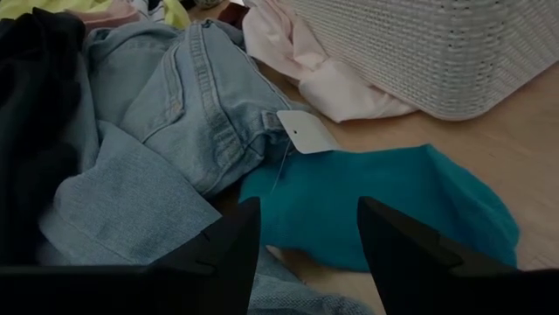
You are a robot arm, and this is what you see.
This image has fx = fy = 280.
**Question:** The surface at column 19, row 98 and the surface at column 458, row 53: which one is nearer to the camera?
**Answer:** The surface at column 458, row 53.

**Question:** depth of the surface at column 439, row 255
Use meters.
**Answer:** 0.062 m.

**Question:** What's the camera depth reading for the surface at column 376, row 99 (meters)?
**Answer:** 0.204 m.

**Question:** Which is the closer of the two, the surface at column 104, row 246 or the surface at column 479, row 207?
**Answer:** The surface at column 479, row 207.

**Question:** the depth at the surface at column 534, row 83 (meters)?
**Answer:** 0.182 m.

